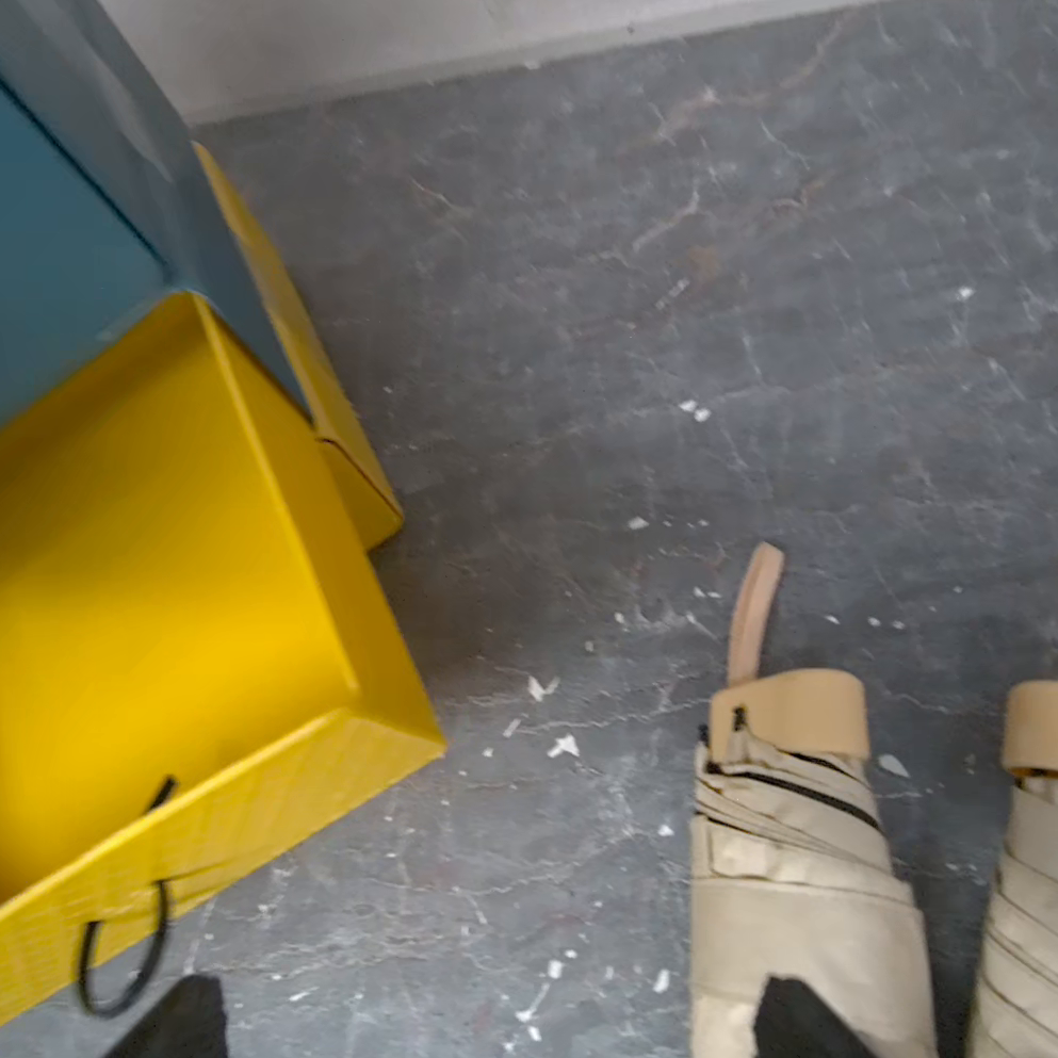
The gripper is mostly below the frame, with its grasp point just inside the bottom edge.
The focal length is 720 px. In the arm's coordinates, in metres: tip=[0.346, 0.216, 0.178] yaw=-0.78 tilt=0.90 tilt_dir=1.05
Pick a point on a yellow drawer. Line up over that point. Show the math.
Yellow drawer: pixel (47, 645)
Spot straight below the gripper: (658, 957)
Gap right in the picture ≈ -0.202 m
Gap up in the picture ≈ 0.097 m
Picture right, in the arm's axes = (cos(yaw), sin(yaw)) = (cos(-0.78), sin(-0.78)) = (0.711, -0.703)
Picture up, in the arm's axes = (-sin(yaw), cos(yaw)) = (0.703, 0.711)
Move = gap right * picture right + gap up * picture up = -0.202 * (0.711, -0.703) + 0.097 * (0.703, 0.711) = (-0.075, 0.211) m
Goal = tip + move = (0.346, 0.216) + (-0.075, 0.211) = (0.271, 0.427) m
Distance to move = sqrt((-0.075)^2 + 0.211^2) = 0.224 m
Already lined up (within 0.02 m)? 0.224 >= 0.02, so no
